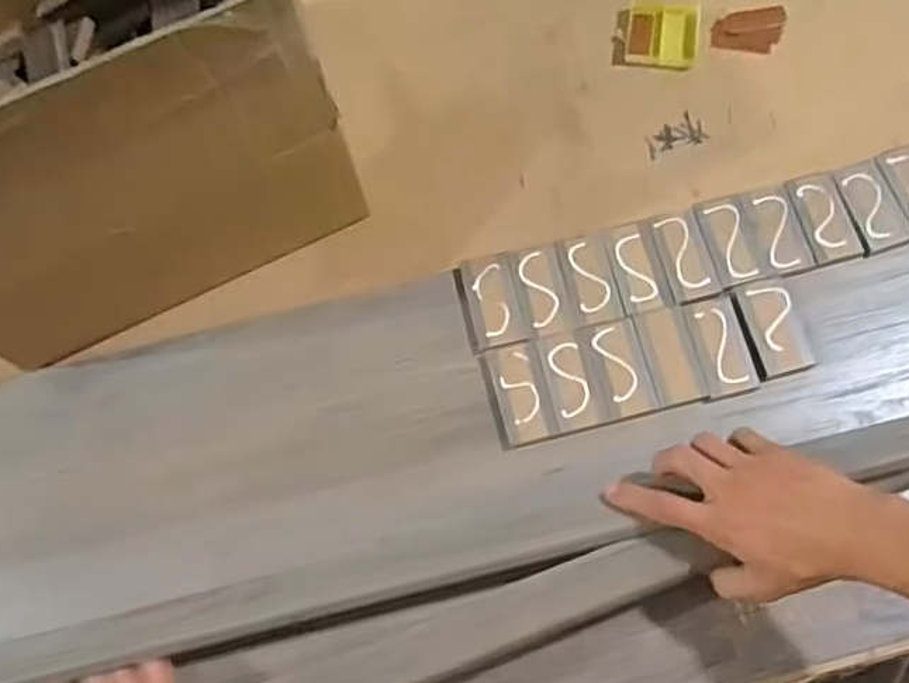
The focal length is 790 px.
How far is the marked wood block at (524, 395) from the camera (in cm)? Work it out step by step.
Edge pixels: (506, 345), (533, 443)
Physical size ≈ 7.9 cm
Size in the image = sqrt((533 - 506)^2 + (443 - 345)^2) = 102 px
Distance = focal length * physical size / size in the image = 790 * 7.9 / 102 = 61.2 cm
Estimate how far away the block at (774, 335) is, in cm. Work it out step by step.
Edge pixels: (757, 281), (791, 374)
Physical size ≈ 7.9 cm
Size in the image = sqrt((791 - 757)^2 + (374 - 281)^2) = 99 px
Distance = focal length * physical size / size in the image = 790 * 7.9 / 99 = 63.0 cm
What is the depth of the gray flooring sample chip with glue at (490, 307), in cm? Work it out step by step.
Edge pixels: (485, 257), (505, 344)
Physical size ≈ 7.3 cm
Size in the image = sqrt((505 - 485)^2 + (344 - 257)^2) = 89 px
Distance = focal length * physical size / size in the image = 790 * 7.3 / 89 = 64.8 cm
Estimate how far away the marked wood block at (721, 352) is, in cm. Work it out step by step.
Edge pixels: (703, 300), (735, 394)
Physical size ≈ 7.9 cm
Size in the image = sqrt((735 - 703)^2 + (394 - 300)^2) = 99 px
Distance = focal length * physical size / size in the image = 790 * 7.9 / 99 = 63.0 cm
